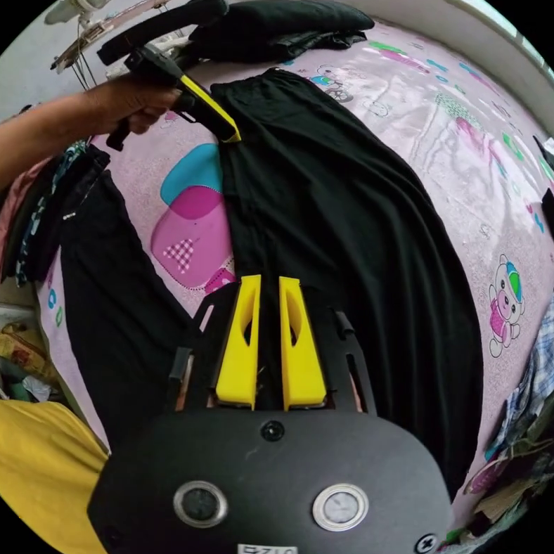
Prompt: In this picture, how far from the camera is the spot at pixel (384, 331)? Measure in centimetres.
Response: 14.6 cm.

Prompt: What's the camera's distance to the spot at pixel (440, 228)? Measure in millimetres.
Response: 150 mm.

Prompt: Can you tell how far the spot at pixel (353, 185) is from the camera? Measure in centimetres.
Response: 17.8 cm.

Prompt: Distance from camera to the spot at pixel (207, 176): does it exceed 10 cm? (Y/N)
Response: Y.

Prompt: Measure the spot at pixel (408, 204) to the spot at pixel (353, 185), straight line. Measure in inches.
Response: 2.3 in.

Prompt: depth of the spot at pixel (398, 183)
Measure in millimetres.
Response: 171 mm.

